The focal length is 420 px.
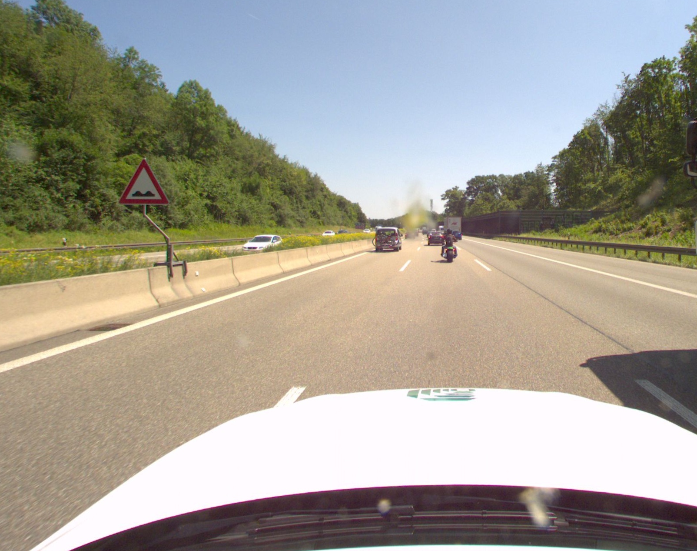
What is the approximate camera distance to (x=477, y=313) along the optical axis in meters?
7.59

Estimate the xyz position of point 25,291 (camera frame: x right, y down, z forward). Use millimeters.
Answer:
(-4478, 152, 7241)

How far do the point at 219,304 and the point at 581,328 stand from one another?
749 centimetres

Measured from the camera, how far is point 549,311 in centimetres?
744

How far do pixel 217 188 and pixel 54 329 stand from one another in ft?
207

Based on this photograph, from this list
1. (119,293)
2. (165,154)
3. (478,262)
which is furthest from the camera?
(165,154)

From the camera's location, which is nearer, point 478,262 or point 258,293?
point 258,293

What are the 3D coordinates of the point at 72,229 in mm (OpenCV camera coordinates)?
(-23623, -4336, 43136)

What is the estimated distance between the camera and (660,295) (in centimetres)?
847

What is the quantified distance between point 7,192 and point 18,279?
39.8 meters

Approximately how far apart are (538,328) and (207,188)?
66856mm

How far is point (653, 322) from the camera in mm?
6159

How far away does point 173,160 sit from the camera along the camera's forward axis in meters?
68.9

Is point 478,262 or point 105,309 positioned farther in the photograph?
point 478,262

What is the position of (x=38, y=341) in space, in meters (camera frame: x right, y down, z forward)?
(-4.25, 0.86, 7.22)

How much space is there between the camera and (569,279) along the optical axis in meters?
12.0

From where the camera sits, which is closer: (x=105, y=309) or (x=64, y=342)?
(x=64, y=342)

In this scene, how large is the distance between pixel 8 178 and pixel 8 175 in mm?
397

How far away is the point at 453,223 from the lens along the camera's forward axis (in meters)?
74.3

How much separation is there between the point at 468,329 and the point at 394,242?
2415 cm

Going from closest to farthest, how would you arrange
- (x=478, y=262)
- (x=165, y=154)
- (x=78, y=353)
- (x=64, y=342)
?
(x=78, y=353)
(x=64, y=342)
(x=478, y=262)
(x=165, y=154)

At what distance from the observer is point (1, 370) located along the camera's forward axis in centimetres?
596

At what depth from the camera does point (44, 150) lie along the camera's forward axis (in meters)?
43.3
